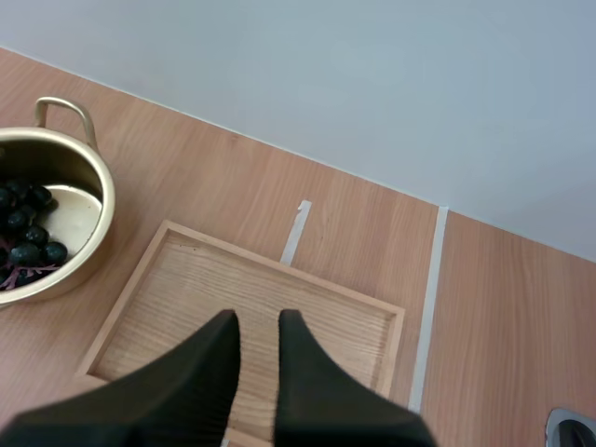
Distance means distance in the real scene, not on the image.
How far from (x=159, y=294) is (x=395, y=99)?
291 mm

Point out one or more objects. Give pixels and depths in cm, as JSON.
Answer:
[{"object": "wooden tray", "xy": [187, 290], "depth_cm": 35.4}, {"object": "pot", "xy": [94, 199], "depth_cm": 37.7}]

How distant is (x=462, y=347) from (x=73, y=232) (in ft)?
1.372

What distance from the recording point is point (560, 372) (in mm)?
384

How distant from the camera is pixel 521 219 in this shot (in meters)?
0.425

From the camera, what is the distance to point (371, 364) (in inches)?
13.81

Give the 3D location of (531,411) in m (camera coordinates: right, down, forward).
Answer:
(0.235, 0.187, 0.363)

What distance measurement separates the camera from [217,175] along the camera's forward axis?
422mm

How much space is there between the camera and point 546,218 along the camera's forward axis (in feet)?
1.345

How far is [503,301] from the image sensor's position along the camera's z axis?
0.409 metres

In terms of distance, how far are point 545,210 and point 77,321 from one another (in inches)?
19.60

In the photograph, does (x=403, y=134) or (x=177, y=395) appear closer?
(x=177, y=395)

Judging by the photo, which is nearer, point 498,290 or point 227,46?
point 227,46

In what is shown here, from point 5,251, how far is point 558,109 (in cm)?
48.8

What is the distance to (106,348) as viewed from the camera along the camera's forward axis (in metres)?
0.320

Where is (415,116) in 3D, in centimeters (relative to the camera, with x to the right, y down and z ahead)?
(11.0, -10.6, 34.4)

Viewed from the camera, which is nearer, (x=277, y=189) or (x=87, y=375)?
(x=87, y=375)

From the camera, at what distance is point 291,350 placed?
87mm
